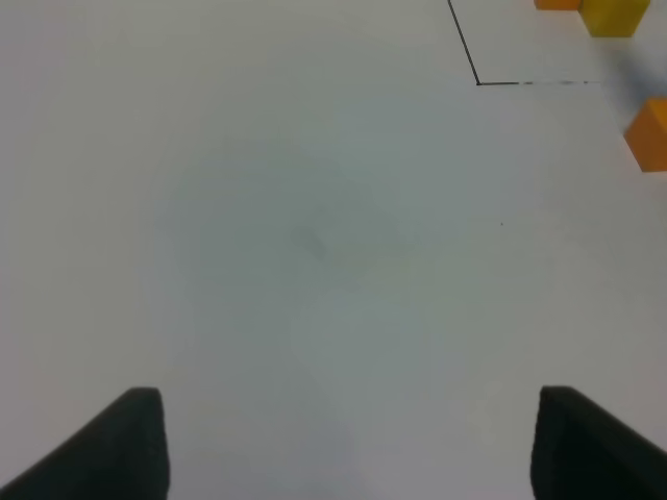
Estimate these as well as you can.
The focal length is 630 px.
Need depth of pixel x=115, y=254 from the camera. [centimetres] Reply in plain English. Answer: Close to 39.2 cm.
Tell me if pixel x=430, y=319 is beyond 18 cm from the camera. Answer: Yep.
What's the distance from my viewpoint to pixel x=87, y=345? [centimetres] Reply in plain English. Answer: Estimated at 35.7 cm.
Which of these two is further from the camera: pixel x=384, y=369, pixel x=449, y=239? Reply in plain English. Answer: pixel x=449, y=239
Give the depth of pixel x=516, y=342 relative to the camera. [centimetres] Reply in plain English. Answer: Somewhere near 38.1 cm.
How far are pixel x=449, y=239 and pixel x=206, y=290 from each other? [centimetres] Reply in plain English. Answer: It's about 16.2 cm.
